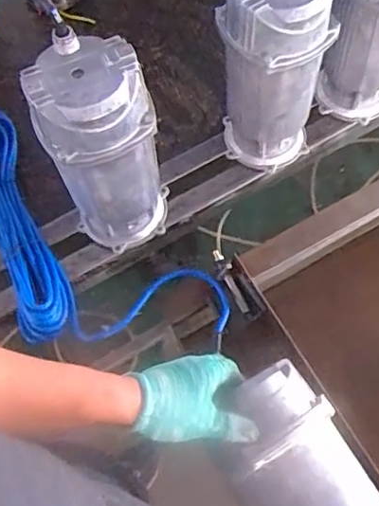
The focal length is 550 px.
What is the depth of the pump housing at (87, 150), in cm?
69.5
